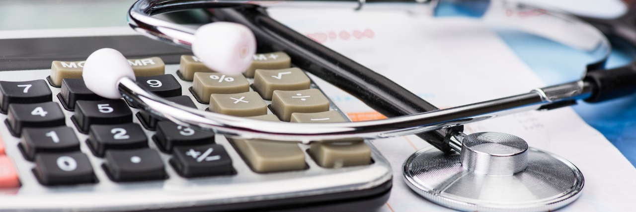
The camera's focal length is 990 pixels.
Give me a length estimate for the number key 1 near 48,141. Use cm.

~1.4 centimetres.

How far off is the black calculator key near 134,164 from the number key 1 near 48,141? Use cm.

~2.2 centimetres.

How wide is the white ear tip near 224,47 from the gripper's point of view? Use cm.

~1.1 centimetres.

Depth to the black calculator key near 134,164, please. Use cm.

~22.1 centimetres.

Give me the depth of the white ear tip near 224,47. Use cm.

~21.8 centimetres.

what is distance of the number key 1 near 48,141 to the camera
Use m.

~0.227 metres.

